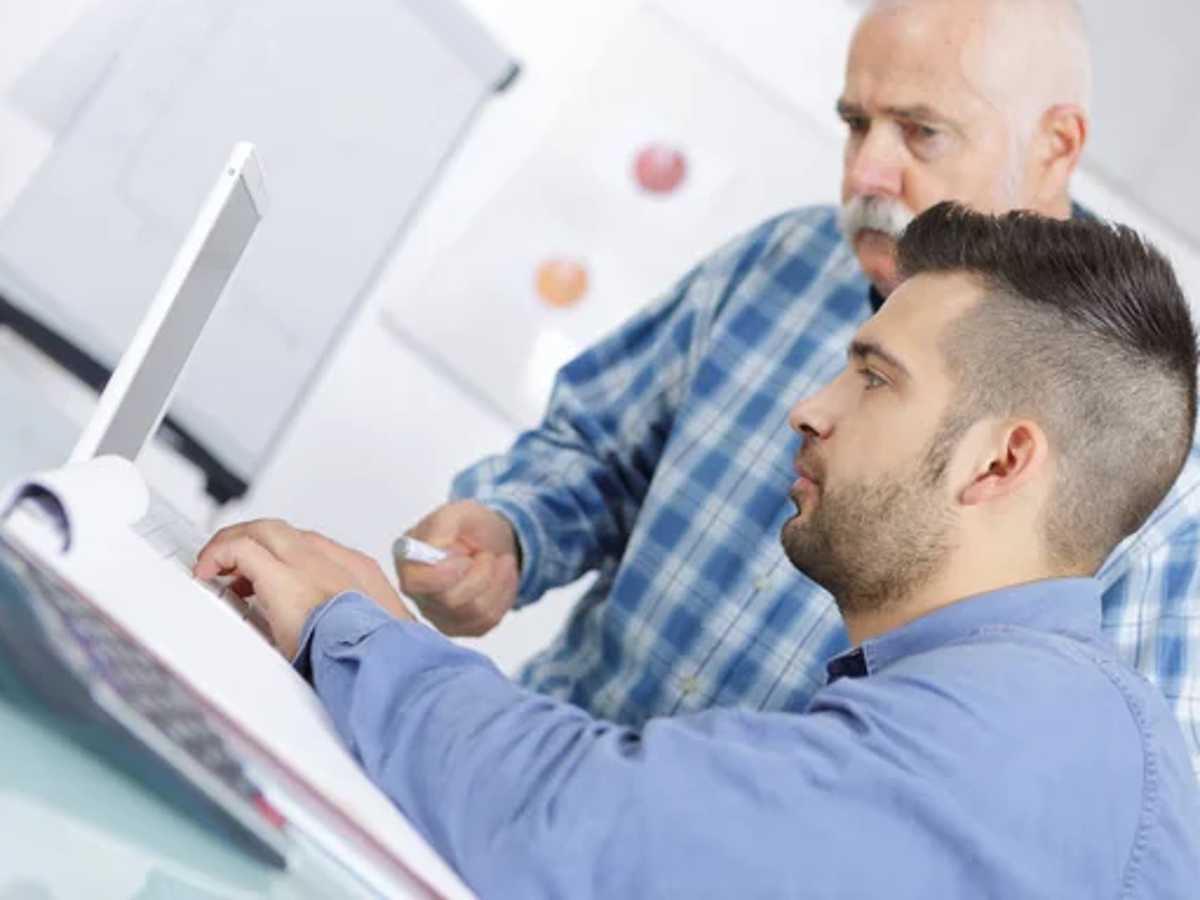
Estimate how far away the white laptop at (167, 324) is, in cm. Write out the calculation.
Edge pixels: (252, 148), (89, 464)
Actual span ≈ 20.4 cm
Span in pixels = √((252 - 89)² + (464 - 148)²) = 356 px
Focal length ≈ 1530 px
Distance = focal length × actual span / span in pixels = 1530 × 20.4 / 356 = 87.7 cm
